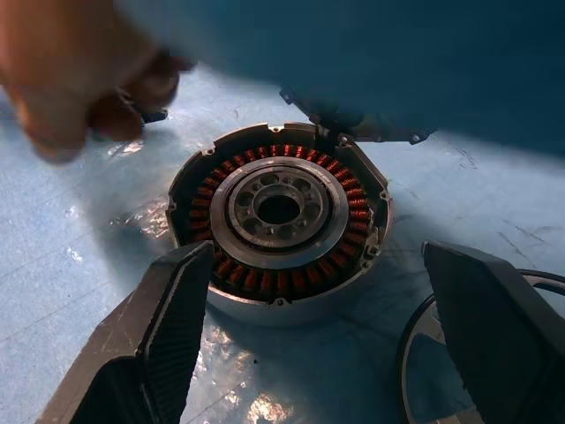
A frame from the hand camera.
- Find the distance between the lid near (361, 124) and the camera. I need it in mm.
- Around 151 mm.
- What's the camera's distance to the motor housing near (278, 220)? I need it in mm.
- Around 161 mm.
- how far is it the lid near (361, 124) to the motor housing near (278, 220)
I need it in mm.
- Around 56 mm.
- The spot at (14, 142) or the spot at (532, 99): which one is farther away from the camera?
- The spot at (14, 142).
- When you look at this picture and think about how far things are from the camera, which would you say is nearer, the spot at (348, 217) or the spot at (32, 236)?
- The spot at (348, 217).
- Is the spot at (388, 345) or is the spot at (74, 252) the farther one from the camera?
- The spot at (74, 252).
